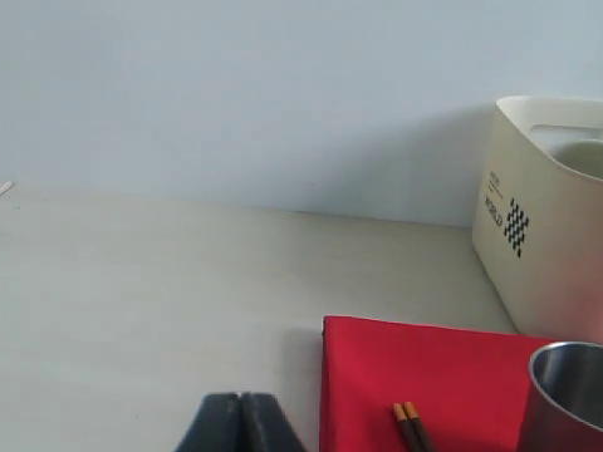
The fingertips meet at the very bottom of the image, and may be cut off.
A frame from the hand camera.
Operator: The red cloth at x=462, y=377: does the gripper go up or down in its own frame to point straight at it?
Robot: It's down in the gripper's frame.
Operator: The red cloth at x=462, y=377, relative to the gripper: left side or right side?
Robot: Right!
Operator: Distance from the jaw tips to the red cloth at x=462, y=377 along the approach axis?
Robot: That'd be 11.2 in.
